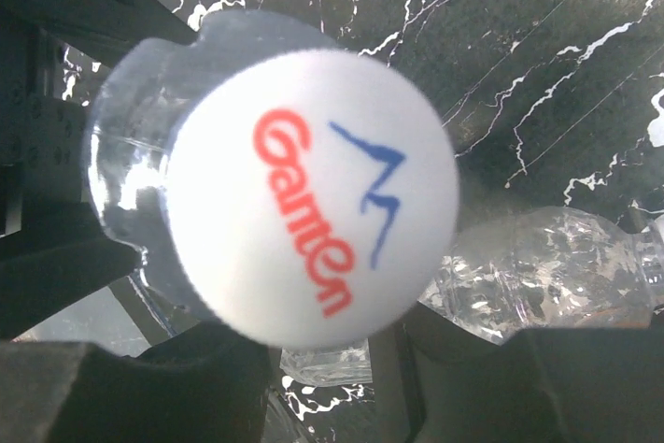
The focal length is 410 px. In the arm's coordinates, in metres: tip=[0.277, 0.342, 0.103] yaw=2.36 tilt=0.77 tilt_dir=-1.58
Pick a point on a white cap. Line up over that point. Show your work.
White cap: at (311, 178)
Going straight down, the gripper lands at: (414, 212)
Error right in the image ≈ 0.049 m, ignoring height (the point only appears left of the landing spot because of the viewpoint)
Error up in the image ≈ 0.059 m
Image right, in the arm's axes = (cos(yaw), sin(yaw)) = (cos(2.36), sin(2.36)) = (-0.710, 0.704)
Image up, in the arm's axes = (-sin(yaw), cos(yaw)) = (-0.704, -0.710)
Move = error right × image right + error up × image up = 0.049 × (-0.710, 0.704) + 0.059 × (-0.704, -0.710) = (-0.076, -0.007) m
Target = tip + move = (0.277, 0.342) + (-0.076, -0.007) = (0.201, 0.335) m
Length of the move = √((-0.076)² + (-0.007)²) = 0.076 m
Already lined up (within 0.02 m)? 0.076 ≥ 0.02, so no
